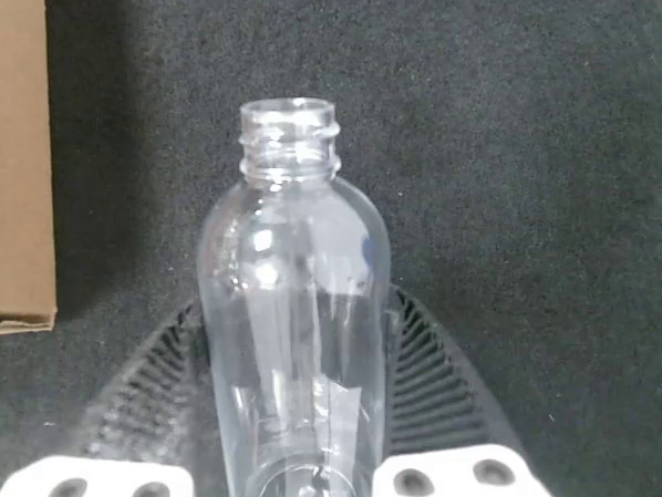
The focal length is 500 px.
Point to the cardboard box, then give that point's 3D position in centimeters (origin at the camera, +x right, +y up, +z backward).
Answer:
[12,151], at (-9.2, 2.8, -14.4)

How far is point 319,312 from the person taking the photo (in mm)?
111

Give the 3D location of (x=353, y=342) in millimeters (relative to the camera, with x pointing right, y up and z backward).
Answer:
(5, -22, -115)

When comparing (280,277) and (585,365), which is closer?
(280,277)

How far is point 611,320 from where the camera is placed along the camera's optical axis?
168 mm

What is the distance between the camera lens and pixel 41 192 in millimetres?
158

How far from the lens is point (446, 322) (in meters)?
0.167

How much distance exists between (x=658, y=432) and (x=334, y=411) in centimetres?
11.5

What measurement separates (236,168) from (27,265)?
69 millimetres

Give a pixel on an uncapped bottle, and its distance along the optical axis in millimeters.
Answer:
(292, 239), 110 millimeters

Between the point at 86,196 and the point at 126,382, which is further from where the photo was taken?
the point at 86,196

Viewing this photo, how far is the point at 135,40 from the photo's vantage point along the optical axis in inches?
6.89

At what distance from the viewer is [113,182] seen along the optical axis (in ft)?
0.550

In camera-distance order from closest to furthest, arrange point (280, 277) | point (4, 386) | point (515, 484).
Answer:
point (515, 484) < point (280, 277) < point (4, 386)

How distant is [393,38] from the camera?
0.179 meters

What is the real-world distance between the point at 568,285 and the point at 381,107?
0.086 meters

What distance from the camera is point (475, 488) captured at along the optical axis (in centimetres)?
7.5

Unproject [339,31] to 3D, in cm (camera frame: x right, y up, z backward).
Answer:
(0.3, 7.7, -17.8)

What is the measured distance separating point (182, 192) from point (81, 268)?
41mm
